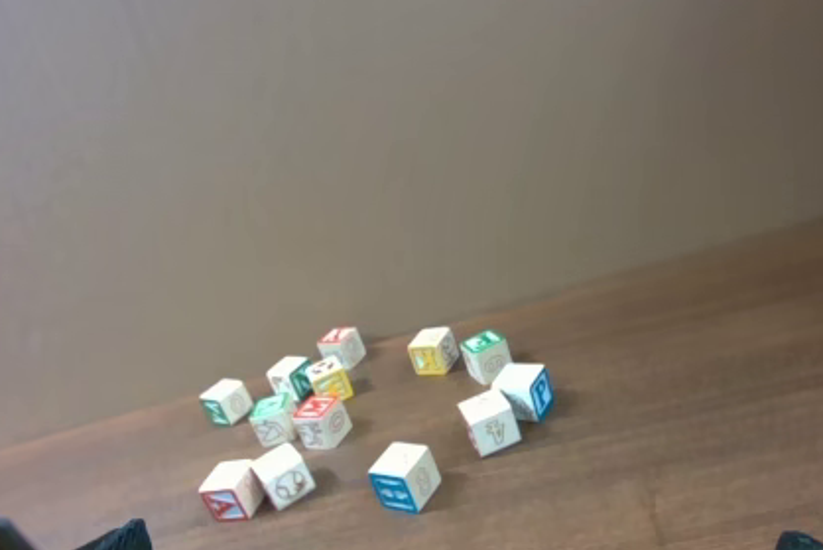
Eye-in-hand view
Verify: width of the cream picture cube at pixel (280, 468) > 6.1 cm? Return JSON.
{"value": false}

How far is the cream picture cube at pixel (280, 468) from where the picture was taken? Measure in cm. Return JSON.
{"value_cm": 43.5}

